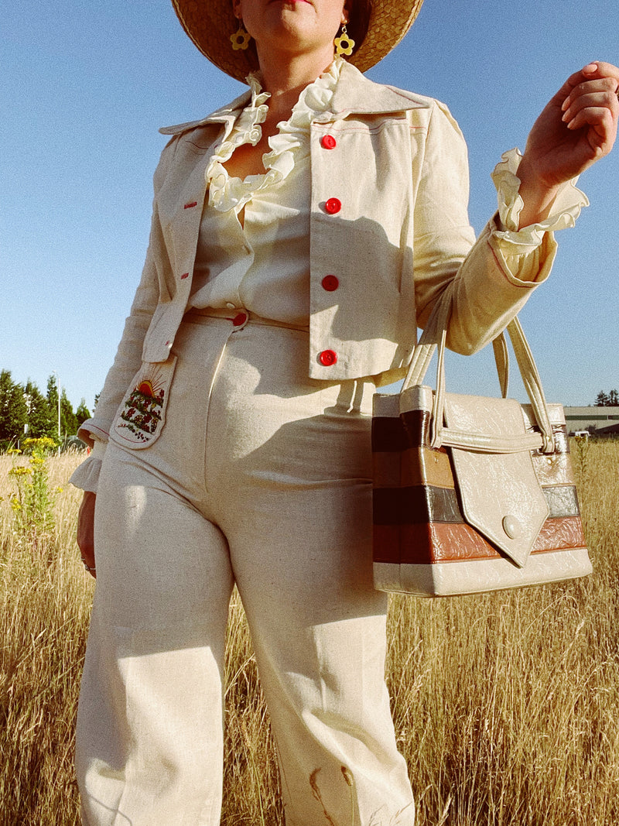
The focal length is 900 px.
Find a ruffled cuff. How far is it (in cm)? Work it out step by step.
Location: (516, 205)
Opposite edges: (492, 179), (565, 228)
Apparent span = √((565 − 492)² + (228 − 179)²) = 88 px
Actual span ≈ 11.1 cm
Depth = focal length × actual span / apparent span = 900 × 11.1 / 88 = 113.5 cm
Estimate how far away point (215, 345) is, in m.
1.26
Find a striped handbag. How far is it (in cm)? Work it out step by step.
Location: (471, 484)
Opposite edges: (439, 308), (491, 588)
Apparent span = √((491 − 439)² + (588 − 308)²) = 285 px
Actual span ≈ 37.0 cm
Depth = focal length × actual span / apparent span = 900 × 37.0 / 285 = 116.8 cm
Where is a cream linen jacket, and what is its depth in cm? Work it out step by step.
Location: (350, 242)
Opposite edges: (143, 279), (548, 232)
Apparent span = √((548 − 143)² + (279 − 232)²) = 408 px
Actual span ≈ 58.8 cm
Depth = focal length × actual span / apparent span = 900 × 58.8 / 408 = 129.7 cm
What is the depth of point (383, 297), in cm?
124.8
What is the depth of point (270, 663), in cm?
121.1
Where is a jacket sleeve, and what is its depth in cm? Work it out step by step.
Location: (128, 341)
Opposite edges: (87, 488), (173, 138)
Apparent span = √((173 − 87)² + (488 − 138)²) = 360 px
Actual span ≈ 59.8 cm
Depth = focal length × actual span / apparent span = 900 × 59.8 / 360 = 149.5 cm
